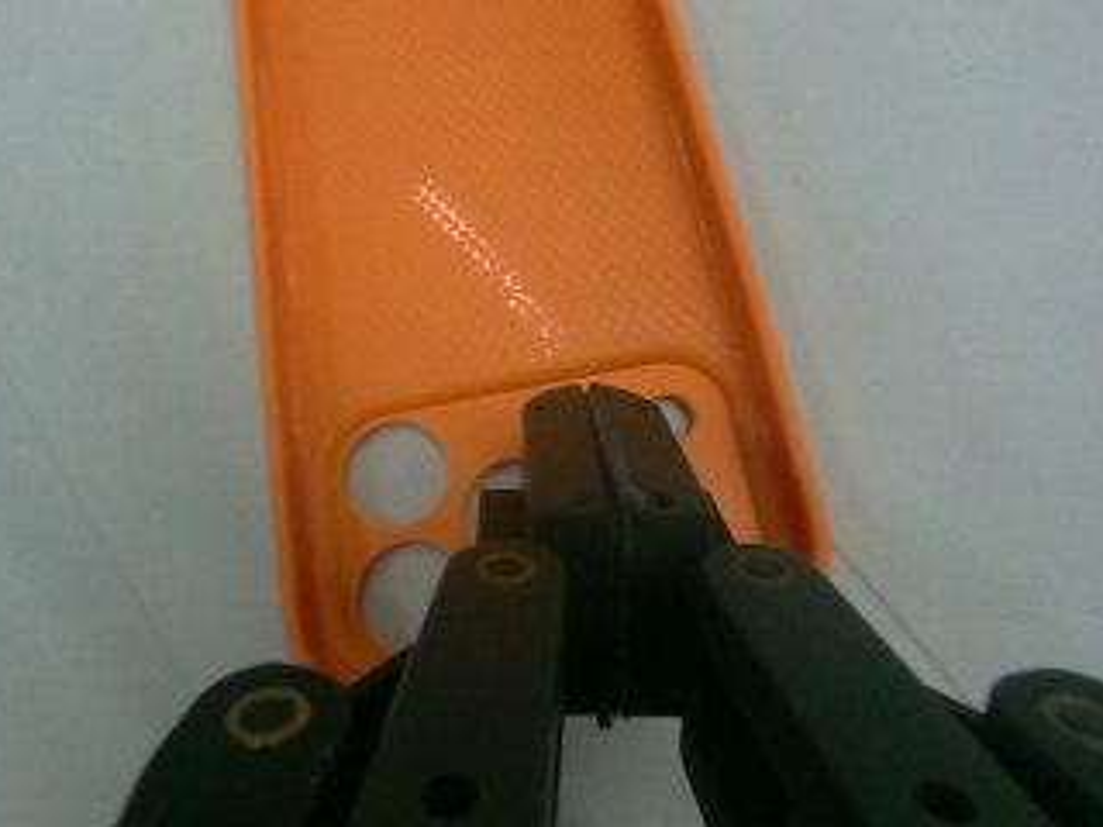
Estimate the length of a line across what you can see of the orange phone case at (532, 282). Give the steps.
Actual span ≈ 8.0 cm
Endpoints: (262, 347), (741, 232)
Apparent span = √((741 − 262)² + (347 − 232)²) = 493 px
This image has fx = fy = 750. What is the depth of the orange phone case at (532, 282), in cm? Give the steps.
Depth = focal length × actual span / apparent span = 750 × 8.0 / 493 = 12.2 cm
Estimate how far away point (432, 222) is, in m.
0.13
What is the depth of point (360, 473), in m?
0.12
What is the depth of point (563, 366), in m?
0.12
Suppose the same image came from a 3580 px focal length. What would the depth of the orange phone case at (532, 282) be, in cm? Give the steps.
Depth = focal length × actual span / apparent span = 3580 × 8.0 / 493 = 58.1 cm
